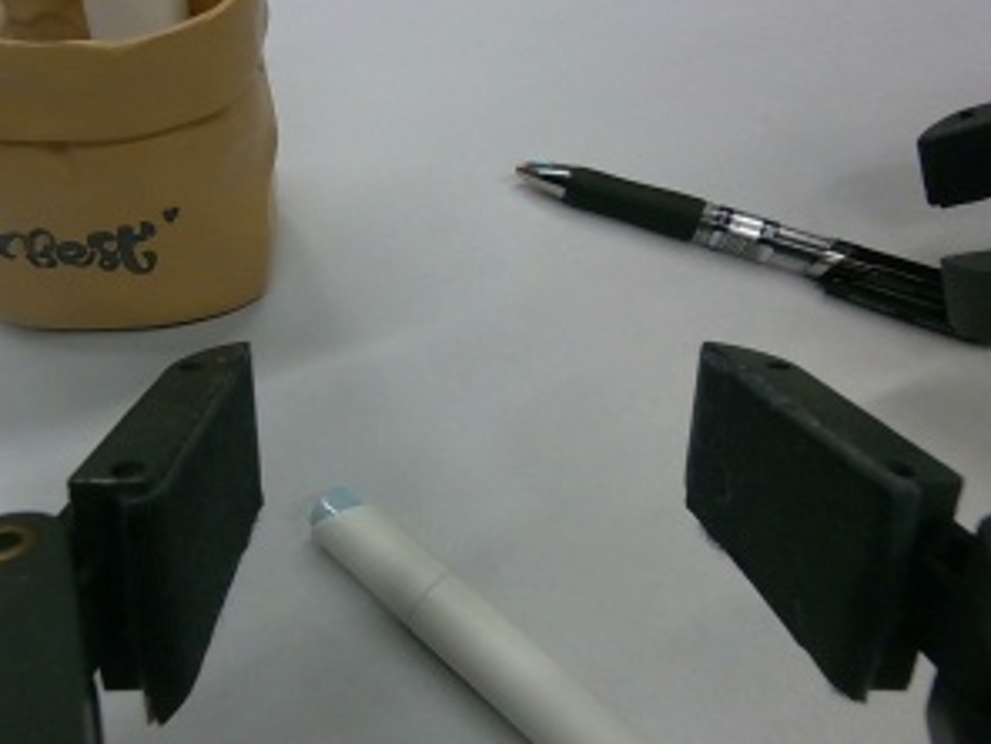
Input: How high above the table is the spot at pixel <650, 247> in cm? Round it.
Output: 0 cm
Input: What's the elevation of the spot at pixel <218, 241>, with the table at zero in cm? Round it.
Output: 3 cm
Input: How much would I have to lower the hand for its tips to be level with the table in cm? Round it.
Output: 5 cm
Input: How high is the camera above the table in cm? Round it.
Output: 14 cm
